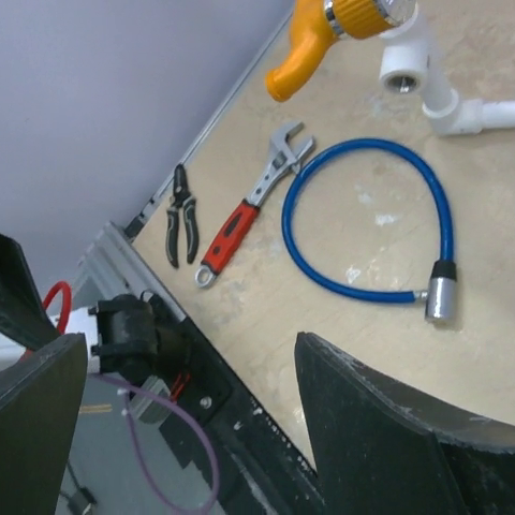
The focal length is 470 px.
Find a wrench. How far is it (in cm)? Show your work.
Pixel: (284, 158)
Edge pixels: (204, 286), (303, 124)
Apparent size = sqrt((303 - 204)^2 + (286 - 124)^2) = 190 px
Real size: about 25.3 cm
Distance from the camera = focal length * real size / apparent size = 470 * 25.3 / 190 = 62.6 cm
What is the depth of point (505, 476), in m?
0.05
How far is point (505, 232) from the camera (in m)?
0.43
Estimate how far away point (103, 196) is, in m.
0.78
